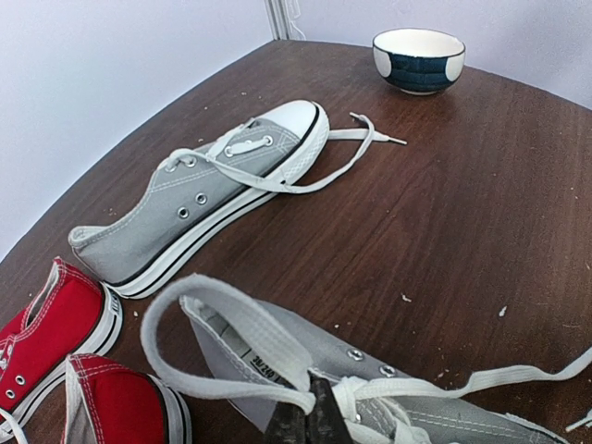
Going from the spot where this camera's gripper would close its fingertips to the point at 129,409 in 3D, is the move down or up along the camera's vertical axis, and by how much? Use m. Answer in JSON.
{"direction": "down", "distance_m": 0.043}

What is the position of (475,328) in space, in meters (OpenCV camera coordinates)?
(0.110, 0.062, 0.172)

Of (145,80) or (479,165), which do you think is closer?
(479,165)

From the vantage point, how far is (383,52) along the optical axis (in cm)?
30.4

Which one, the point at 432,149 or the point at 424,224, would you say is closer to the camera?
the point at 424,224

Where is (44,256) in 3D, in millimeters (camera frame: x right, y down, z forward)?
(-317, 31, 288)

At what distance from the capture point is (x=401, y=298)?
0.195 meters

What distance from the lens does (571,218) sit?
202 mm

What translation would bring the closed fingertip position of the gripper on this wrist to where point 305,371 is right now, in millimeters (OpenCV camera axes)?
(-1, 5, 28)

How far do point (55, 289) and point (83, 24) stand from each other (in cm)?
39.6

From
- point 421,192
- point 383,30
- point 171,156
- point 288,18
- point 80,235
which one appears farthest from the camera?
point 288,18

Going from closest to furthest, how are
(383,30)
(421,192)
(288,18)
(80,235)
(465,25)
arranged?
(80,235)
(421,192)
(465,25)
(383,30)
(288,18)

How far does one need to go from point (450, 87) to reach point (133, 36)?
47.8cm

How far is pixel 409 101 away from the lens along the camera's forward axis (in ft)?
1.108

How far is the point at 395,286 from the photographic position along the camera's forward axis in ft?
0.662

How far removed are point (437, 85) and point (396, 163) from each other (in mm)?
128

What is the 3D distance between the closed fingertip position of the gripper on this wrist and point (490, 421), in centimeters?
9.2

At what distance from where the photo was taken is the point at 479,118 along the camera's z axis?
0.985 feet

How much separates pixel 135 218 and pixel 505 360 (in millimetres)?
266

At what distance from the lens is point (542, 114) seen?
0.961 feet

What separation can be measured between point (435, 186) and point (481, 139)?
9.6cm

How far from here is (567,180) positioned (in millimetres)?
226

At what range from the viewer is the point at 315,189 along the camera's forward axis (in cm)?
26.6

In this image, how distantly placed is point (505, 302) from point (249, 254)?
192 millimetres

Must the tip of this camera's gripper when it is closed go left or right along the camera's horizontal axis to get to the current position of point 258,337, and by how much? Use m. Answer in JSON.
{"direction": "left", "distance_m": 0.021}

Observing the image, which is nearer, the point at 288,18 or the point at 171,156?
the point at 171,156

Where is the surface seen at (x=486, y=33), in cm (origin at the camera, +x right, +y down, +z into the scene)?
(29.0, -31.5, 37.0)
